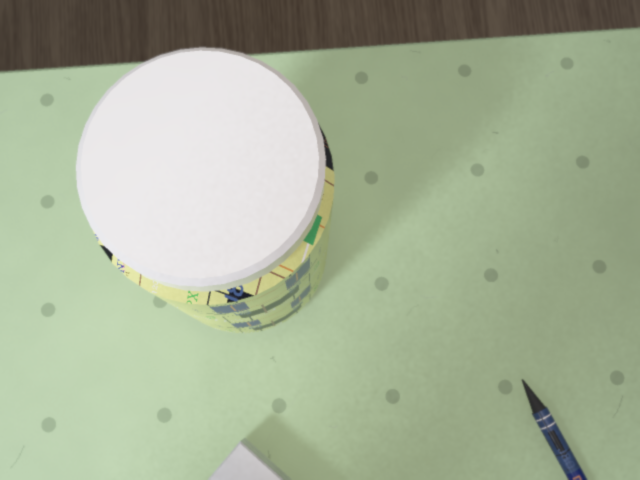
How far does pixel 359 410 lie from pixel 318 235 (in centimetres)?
13.9

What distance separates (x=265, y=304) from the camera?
0.248 metres

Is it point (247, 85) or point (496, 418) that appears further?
point (496, 418)

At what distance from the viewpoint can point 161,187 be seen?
204mm

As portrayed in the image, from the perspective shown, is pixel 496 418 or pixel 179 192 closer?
pixel 179 192

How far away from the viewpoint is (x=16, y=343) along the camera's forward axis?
1.108ft

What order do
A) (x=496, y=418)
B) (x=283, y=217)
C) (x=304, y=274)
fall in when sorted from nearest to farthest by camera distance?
(x=283, y=217), (x=304, y=274), (x=496, y=418)

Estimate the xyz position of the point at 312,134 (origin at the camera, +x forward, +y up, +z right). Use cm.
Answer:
(20.8, 3.0, -0.2)

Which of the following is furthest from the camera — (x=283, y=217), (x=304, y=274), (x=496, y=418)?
(x=496, y=418)

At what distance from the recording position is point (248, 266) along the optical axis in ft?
0.656

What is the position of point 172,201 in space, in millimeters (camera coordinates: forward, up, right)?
(204, 11, -42)

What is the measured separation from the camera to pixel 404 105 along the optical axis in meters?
0.363

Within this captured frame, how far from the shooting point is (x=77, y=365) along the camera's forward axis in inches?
13.22

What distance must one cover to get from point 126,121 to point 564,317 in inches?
9.06

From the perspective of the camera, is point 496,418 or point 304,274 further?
point 496,418

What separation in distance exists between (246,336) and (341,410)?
5.6 centimetres

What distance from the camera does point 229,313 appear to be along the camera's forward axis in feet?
0.809

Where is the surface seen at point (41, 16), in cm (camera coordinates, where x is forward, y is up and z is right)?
(130.1, 40.4, -50.3)

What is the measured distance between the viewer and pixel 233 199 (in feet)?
0.669

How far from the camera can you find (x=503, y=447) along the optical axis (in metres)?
0.331

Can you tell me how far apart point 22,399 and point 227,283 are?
18.2 centimetres

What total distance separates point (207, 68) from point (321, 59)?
0.165 meters

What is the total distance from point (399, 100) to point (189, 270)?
0.198m
